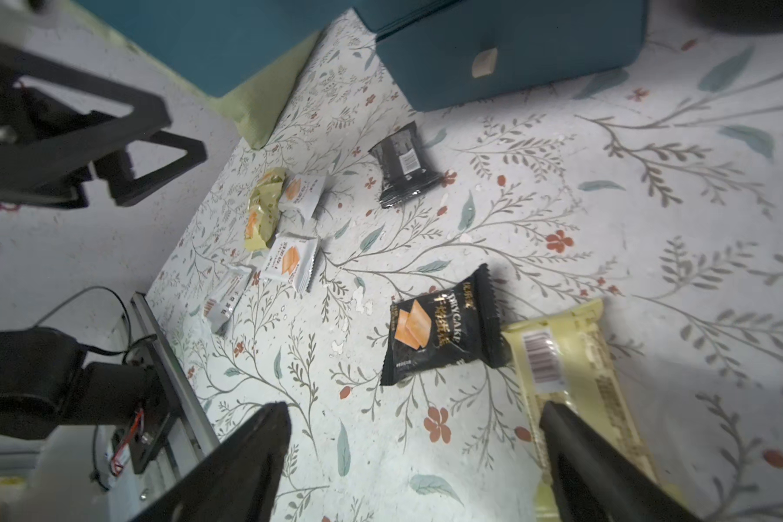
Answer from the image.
- What's the distance from the claw tips to the yellow cookie at (569,361)?
- 3.3 in from the fingertips.
- is it lined up with the black cookie at (440,327) within 2 in or not
- Yes.
- How far forward until the jaws are level with the black cookie at (440,327)?
- 3.0 in along the approach axis.
